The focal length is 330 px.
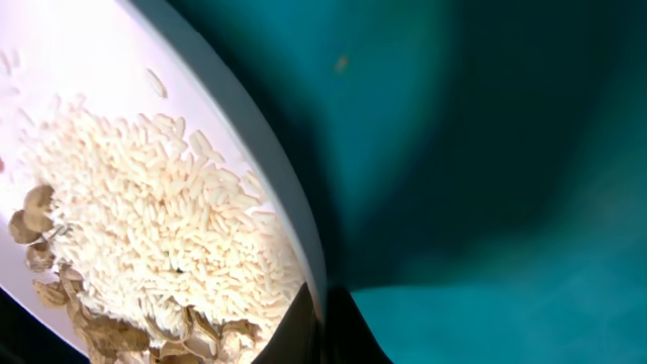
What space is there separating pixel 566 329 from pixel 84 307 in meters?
0.175

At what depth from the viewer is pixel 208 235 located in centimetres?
10.2

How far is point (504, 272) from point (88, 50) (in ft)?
0.403

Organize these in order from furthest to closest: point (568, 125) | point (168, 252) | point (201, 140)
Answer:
point (168, 252) → point (201, 140) → point (568, 125)

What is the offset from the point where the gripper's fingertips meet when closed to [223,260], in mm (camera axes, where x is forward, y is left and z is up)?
(10, 31, 9)

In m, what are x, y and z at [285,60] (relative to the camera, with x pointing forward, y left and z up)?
(0.073, 0.009, 0.027)

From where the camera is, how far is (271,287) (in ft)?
0.336

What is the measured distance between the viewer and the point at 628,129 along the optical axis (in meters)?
0.057

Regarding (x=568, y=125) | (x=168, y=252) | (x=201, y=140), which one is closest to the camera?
(x=568, y=125)

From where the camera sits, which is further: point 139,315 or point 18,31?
point 139,315

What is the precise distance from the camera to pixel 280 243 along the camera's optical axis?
9.5 cm

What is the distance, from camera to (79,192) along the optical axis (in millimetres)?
115

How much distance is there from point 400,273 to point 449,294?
1.4cm

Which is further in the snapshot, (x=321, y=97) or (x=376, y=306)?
(x=376, y=306)

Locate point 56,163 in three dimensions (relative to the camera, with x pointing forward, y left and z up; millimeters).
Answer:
(113, 93, 7)

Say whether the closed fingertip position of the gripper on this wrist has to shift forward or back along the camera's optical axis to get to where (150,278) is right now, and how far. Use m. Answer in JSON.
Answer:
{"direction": "forward", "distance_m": 0.024}

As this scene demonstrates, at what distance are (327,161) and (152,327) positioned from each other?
0.104m

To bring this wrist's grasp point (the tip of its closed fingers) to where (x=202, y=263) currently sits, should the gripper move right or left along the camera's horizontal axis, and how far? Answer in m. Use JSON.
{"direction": "left", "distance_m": 0.039}

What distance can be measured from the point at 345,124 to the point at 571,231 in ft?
0.174

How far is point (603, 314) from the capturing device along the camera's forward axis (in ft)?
0.245

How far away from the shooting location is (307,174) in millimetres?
86

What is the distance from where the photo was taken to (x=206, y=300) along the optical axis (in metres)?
0.114

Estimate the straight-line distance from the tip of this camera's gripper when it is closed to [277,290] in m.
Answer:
0.015

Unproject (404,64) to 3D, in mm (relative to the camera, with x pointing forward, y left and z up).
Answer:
(64, -16, 23)

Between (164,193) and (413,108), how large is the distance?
0.079 m

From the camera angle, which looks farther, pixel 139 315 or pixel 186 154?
pixel 139 315

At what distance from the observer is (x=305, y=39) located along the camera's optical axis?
0.226 ft
